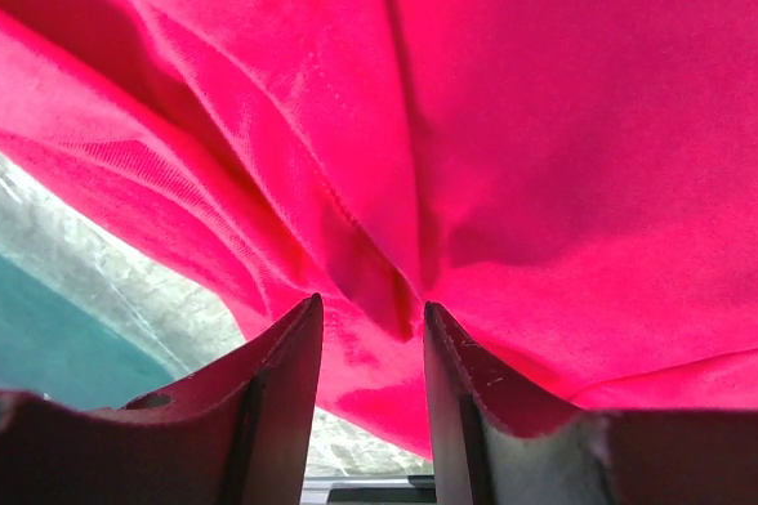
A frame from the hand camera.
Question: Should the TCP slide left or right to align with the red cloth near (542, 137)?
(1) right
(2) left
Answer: 1

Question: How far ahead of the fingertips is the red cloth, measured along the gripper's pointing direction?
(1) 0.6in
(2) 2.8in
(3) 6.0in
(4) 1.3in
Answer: 1

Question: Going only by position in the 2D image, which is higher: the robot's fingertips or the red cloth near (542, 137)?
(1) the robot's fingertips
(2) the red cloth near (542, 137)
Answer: 2

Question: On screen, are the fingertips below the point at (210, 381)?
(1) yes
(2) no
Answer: 2

